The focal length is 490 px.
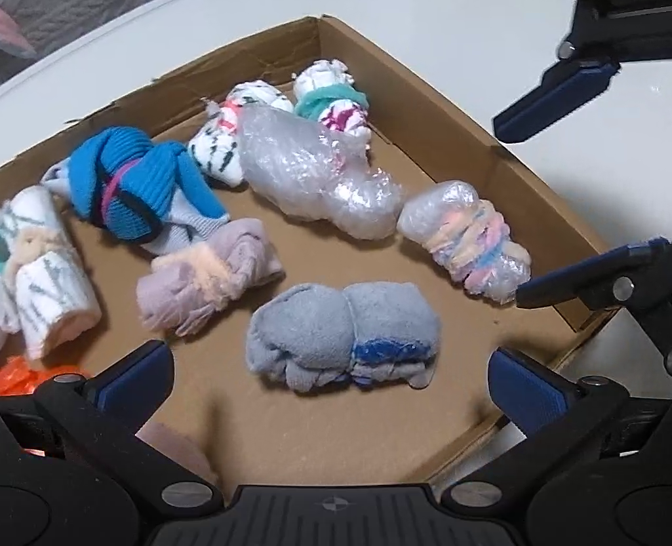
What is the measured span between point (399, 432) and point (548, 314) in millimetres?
85

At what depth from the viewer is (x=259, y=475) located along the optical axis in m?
0.179

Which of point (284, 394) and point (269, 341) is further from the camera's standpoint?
point (284, 394)

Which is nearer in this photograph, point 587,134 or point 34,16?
point 587,134

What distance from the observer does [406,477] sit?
17.6 centimetres

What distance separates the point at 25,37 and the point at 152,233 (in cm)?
88.2

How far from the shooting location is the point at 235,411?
0.192m

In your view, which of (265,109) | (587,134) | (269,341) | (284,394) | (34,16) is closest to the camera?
(269,341)

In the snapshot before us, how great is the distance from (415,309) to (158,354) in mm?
90

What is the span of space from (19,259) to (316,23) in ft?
0.661

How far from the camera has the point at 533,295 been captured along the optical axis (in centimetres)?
15.3

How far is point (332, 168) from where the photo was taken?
0.675 ft

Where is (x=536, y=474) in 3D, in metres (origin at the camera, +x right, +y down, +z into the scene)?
(0.030, 0.031, 0.065)

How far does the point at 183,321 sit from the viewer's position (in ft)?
0.631

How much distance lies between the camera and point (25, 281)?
185 mm

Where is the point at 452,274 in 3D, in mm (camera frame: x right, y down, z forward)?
(50, 1, 206)

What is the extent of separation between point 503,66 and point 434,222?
0.172 metres

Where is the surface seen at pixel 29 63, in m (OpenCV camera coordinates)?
(-0.619, -0.408, 0.781)

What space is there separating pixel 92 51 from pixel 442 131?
0.961ft

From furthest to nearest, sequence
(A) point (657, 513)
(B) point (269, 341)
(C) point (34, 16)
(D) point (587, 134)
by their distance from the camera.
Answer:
(C) point (34, 16) > (D) point (587, 134) > (B) point (269, 341) > (A) point (657, 513)

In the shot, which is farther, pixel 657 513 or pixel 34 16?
pixel 34 16

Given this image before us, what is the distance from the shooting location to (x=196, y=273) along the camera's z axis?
19.3 cm

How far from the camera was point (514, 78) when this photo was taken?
0.292 m
